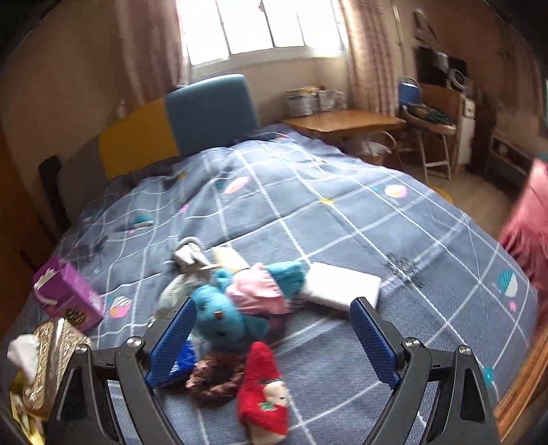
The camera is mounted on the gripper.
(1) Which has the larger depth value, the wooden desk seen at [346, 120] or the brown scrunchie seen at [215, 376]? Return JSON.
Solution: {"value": "wooden desk"}
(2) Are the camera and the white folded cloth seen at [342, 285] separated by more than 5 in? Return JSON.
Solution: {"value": true}
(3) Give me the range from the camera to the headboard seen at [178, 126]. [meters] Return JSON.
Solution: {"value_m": 0.764}
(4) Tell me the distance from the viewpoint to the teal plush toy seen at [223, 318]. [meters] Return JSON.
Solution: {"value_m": 0.196}
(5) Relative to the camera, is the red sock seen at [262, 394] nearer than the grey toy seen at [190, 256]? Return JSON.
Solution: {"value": true}
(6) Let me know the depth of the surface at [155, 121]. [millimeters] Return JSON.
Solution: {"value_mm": 726}
